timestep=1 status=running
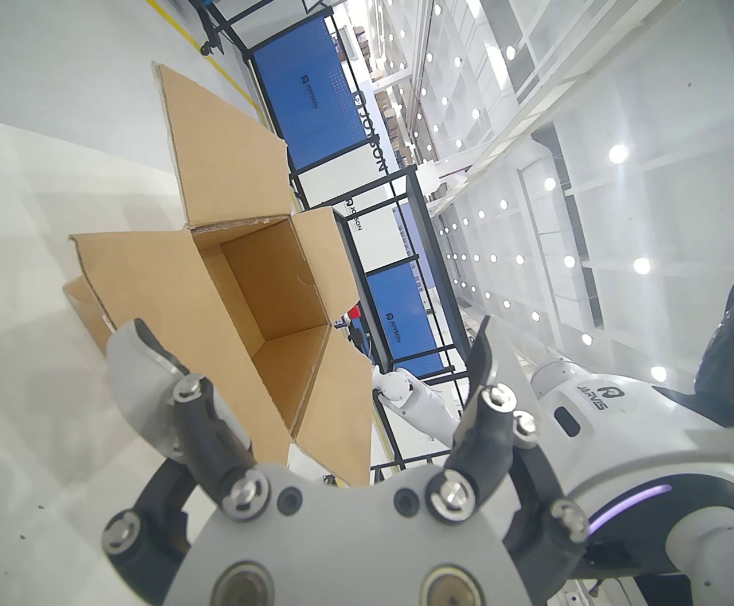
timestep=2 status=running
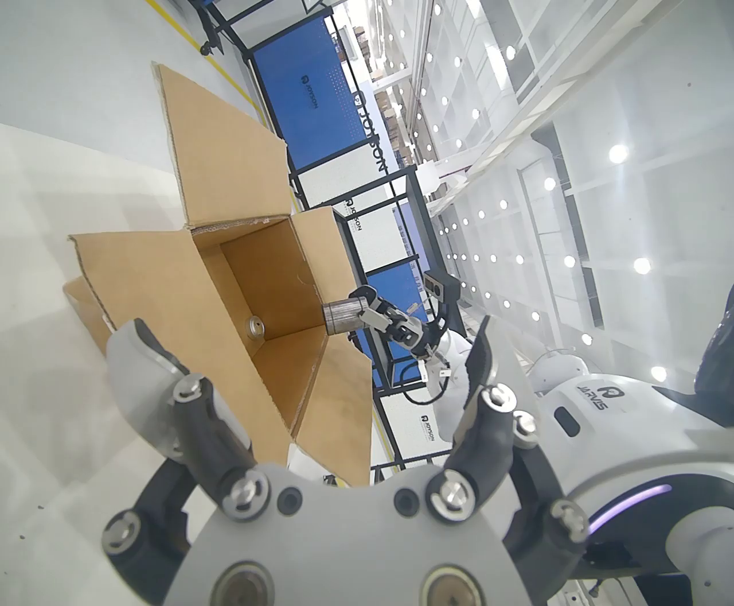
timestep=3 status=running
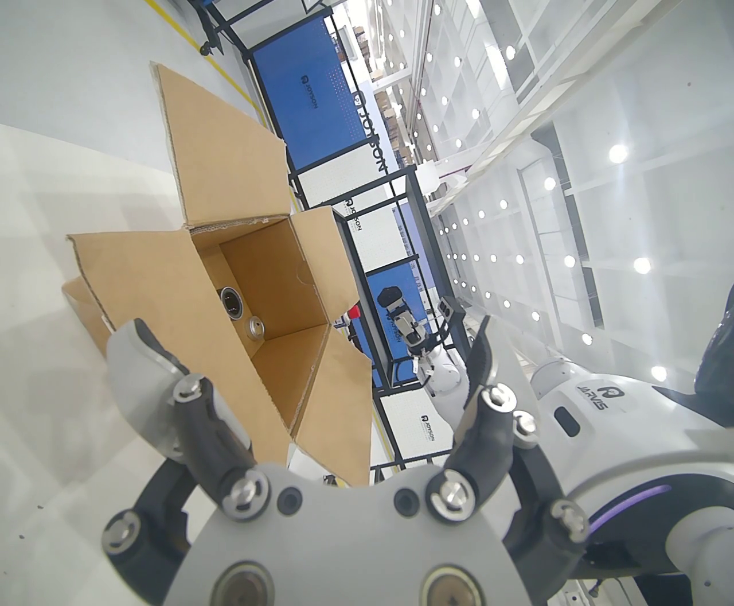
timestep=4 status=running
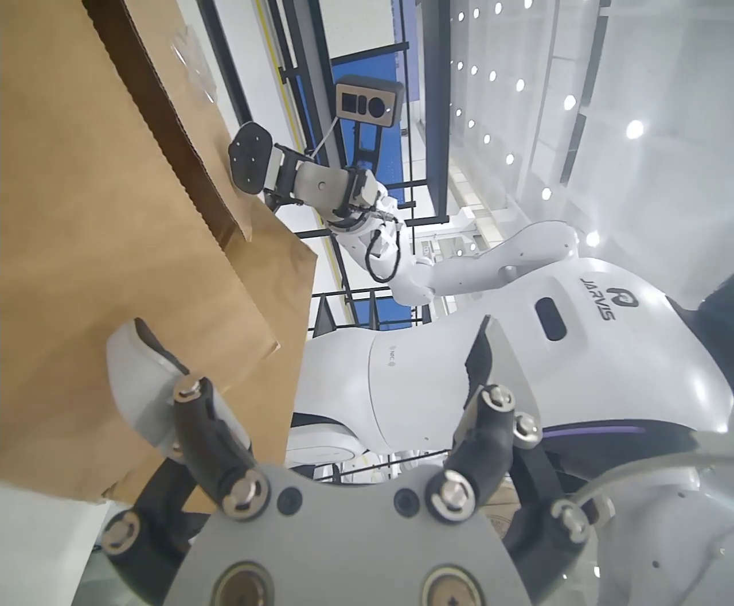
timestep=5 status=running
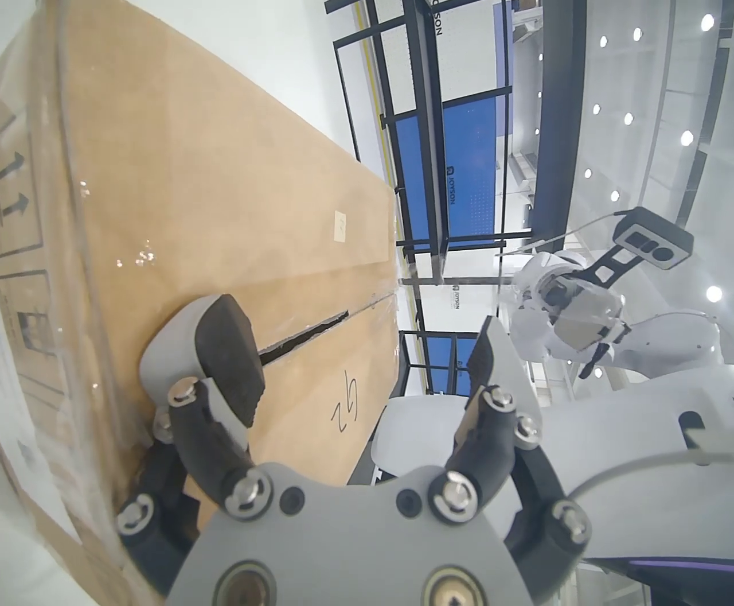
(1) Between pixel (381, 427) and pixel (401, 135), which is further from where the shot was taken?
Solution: Pixel (401, 135).
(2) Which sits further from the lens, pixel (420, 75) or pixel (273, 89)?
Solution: Pixel (420, 75).
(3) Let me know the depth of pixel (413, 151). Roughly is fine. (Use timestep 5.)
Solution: 2630 mm.
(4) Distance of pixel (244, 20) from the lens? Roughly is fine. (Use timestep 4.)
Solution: 1919 mm.
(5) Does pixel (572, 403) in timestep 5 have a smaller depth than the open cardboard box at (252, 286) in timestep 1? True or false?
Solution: True.
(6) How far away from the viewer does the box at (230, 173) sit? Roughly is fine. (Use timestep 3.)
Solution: 280 mm.
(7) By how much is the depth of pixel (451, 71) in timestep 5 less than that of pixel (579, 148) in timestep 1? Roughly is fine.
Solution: 1356 mm.
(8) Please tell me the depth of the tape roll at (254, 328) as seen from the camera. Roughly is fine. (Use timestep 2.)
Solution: 550 mm.
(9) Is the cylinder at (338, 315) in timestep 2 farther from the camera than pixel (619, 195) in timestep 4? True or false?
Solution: False.
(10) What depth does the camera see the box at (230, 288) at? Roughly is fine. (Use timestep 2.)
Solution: 526 mm.
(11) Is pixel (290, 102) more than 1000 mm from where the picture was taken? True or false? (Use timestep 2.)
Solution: True.
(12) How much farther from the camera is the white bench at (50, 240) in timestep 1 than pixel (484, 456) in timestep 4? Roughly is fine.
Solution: 191 mm.
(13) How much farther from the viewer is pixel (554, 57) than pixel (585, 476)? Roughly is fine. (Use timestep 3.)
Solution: 2442 mm.
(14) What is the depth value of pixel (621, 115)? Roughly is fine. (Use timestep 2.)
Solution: 2913 mm.
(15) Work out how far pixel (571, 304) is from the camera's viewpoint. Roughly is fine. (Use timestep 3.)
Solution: 4454 mm.
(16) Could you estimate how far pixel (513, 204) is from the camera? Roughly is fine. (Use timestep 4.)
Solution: 4620 mm.
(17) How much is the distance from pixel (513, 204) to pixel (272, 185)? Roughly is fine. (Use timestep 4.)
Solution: 5475 mm.
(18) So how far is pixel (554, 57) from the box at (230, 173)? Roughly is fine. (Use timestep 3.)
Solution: 4380 mm.
